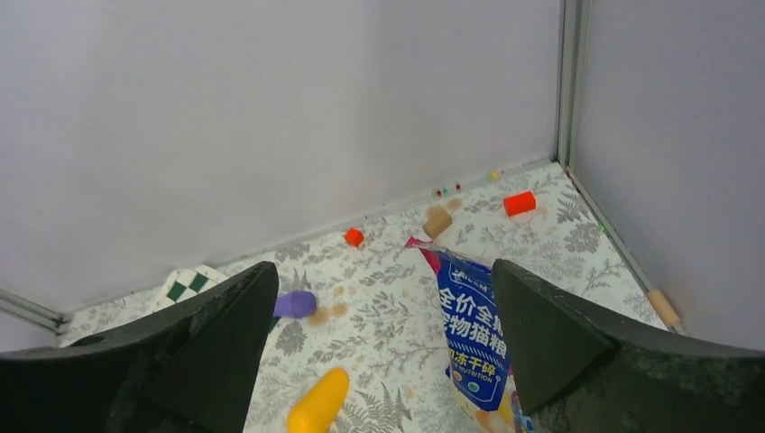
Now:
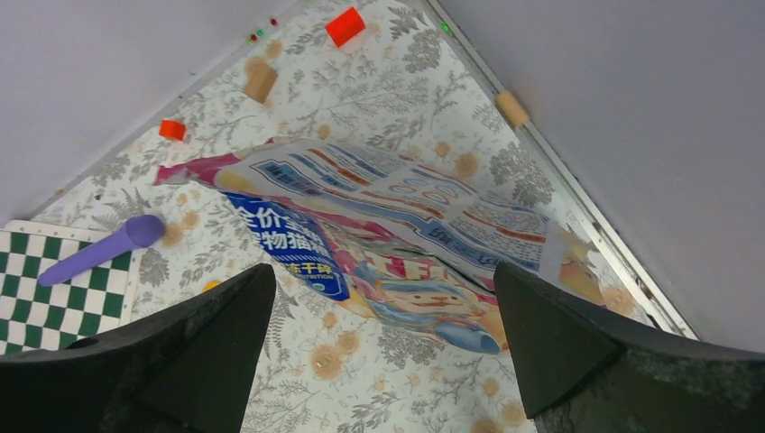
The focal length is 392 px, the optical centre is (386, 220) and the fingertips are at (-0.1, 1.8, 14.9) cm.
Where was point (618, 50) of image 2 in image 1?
out of view
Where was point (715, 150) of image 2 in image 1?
out of view
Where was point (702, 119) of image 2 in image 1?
out of view
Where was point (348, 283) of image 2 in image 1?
[506, 390]
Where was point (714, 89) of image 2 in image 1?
out of view
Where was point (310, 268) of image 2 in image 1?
[476, 364]
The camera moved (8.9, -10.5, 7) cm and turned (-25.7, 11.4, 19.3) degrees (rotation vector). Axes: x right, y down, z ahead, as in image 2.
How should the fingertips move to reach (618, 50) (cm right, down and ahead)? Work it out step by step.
In image 1: out of view, so can't triangulate
Depth by eye ≈ 28.9 cm
Right of the camera ≈ 17.4 cm
Down from the camera ≈ -12.8 cm
Offset = (right, down, depth) - fingertips = (17.4, -12.8, 28.9) - (-0.1, 1.8, 14.9) = (17.5, -14.6, 14.0) cm
Between the fingers? no
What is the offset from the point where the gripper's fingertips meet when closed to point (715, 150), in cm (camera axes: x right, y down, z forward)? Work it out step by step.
In image 1: out of view, so can't triangulate
Depth by eye ≈ 26.3 cm
Right of the camera ≈ 22.5 cm
Down from the camera ≈ -4.8 cm
Offset = (right, down, depth) - fingertips = (22.5, -4.8, 26.3) - (-0.1, 1.8, 14.9) = (22.6, -6.6, 11.4) cm
Between the fingers? no
